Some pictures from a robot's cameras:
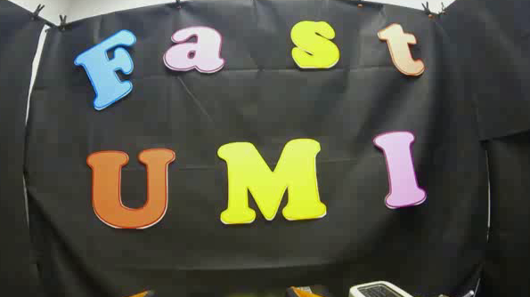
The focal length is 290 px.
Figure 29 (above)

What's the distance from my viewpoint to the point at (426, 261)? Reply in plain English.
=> Estimated at 81.5 cm.
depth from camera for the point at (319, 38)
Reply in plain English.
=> 105.3 cm from the camera.
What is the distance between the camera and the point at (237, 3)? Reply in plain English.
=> It's roughly 103.8 cm from the lens.
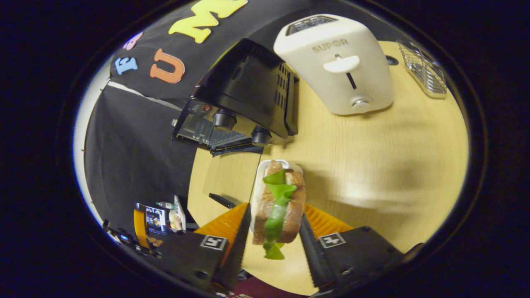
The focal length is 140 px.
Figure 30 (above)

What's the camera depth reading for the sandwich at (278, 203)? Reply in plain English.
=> 10.5 cm or so.
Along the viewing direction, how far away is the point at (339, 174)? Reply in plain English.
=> Somewhere near 17.9 cm.
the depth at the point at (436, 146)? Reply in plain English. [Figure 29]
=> The point at (436, 146) sits about 92.9 cm away.
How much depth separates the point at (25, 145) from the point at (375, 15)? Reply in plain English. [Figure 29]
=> Around 33.9 cm deeper.
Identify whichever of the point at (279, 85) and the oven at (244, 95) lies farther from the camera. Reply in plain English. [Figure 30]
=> The point at (279, 85), by depth.
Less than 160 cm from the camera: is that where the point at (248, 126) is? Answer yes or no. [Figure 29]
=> yes
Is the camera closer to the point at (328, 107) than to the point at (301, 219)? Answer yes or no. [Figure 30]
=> no
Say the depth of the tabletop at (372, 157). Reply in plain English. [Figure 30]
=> Its depth is about 15.0 cm.
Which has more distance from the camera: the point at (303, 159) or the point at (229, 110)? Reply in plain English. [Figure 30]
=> The point at (303, 159), I'd say.
